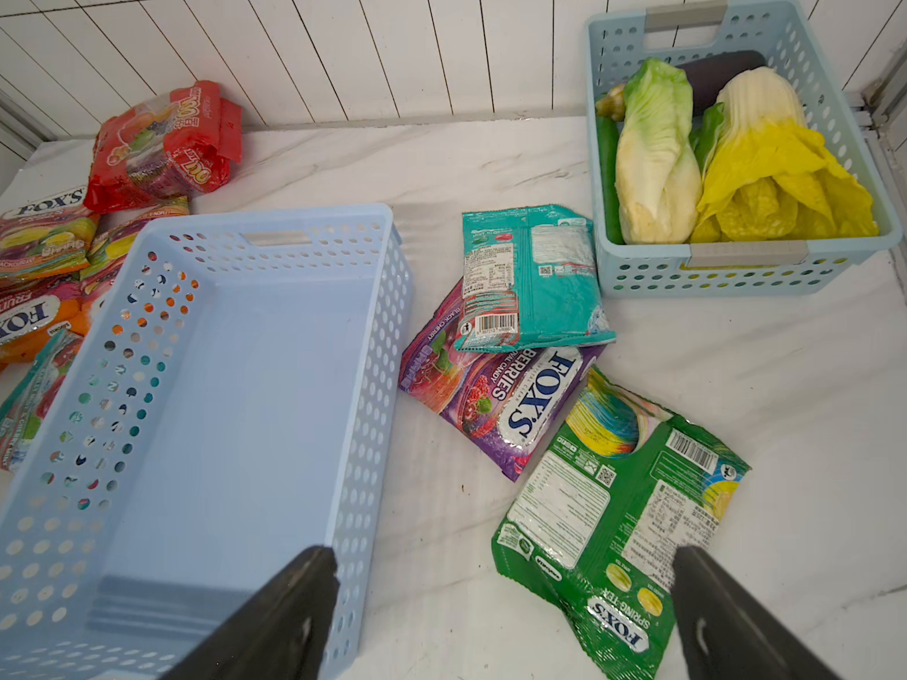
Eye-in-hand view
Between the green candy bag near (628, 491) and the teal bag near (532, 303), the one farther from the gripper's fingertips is the teal bag.
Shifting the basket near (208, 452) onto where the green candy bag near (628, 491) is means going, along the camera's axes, 14 in right, 0 in down and 3 in back.
